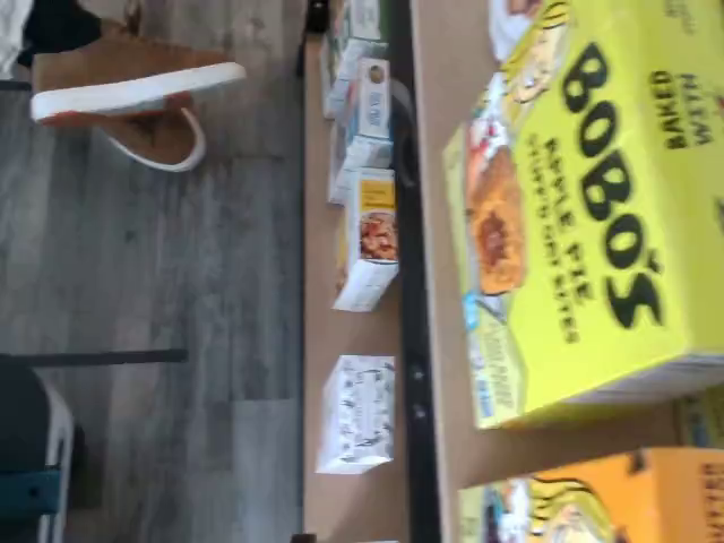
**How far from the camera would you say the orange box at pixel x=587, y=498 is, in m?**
0.203 m

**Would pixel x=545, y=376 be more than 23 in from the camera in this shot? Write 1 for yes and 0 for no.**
0

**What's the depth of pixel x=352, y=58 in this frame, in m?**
1.007 m

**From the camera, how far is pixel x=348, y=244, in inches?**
36.6 in

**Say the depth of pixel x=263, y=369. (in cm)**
105.1 cm

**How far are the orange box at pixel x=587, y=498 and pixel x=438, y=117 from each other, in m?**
0.246 m

